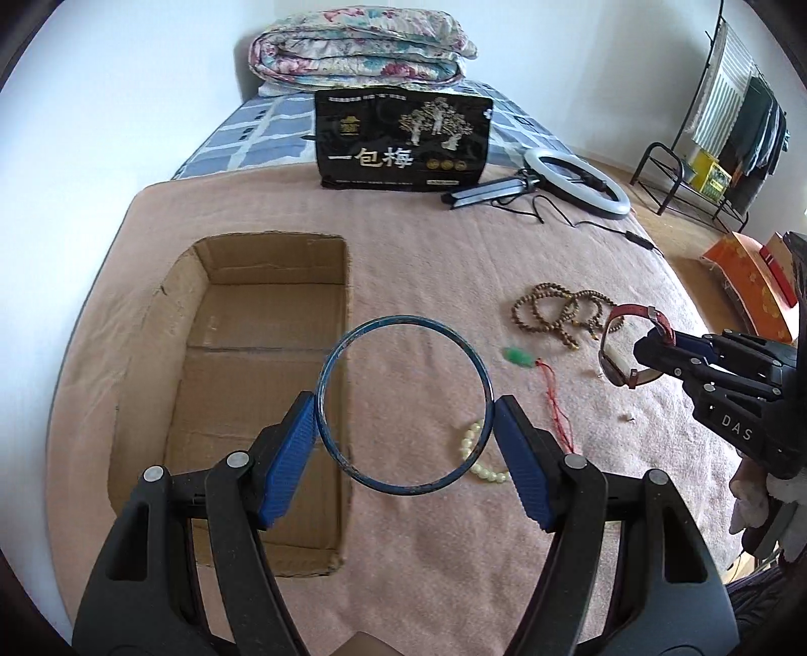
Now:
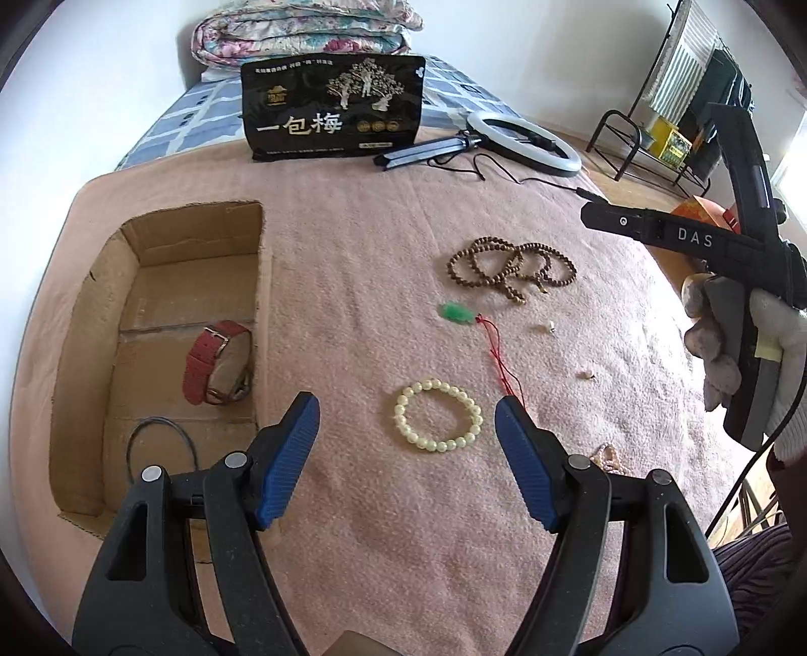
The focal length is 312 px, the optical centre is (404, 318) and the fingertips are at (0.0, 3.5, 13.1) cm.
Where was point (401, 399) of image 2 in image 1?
[468, 434]
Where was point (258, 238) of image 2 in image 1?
[343, 274]
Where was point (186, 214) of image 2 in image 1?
[265, 240]
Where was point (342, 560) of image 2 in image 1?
[401, 575]
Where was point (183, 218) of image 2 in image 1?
[261, 244]
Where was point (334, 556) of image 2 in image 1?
[395, 571]
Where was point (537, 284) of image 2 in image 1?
[589, 330]
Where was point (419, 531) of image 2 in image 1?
[474, 551]
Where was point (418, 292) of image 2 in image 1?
[485, 335]
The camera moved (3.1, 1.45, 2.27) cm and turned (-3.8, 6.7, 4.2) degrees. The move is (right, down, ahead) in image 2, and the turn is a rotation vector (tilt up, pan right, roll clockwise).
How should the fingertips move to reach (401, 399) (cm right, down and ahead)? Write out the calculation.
In image 1: (468, 434)
Lens distortion: too large to triangulate
Depth by eye ≈ 22.0 cm
Right of the camera ≈ -0.2 cm
Down from the camera ≈ 5.9 cm
Offset = (right, down, depth) − fingertips = (-0.2, 5.9, 22.0) − (0.0, 3.5, 13.1) = (-0.2, 2.4, 8.9) cm
Between the fingers? no
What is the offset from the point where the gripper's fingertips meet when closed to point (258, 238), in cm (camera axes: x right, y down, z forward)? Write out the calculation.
In image 1: (343, 274)
Lens distortion: too large to triangulate
Depth by eye ≈ 25.3 cm
Right of the camera ≈ -13.1 cm
Down from the camera ≈ -7.2 cm
Offset = (right, down, depth) − fingertips = (-13.1, -7.2, 25.3) − (0.0, 3.5, 13.1) = (-13.1, -10.7, 12.2) cm
Between the fingers? no
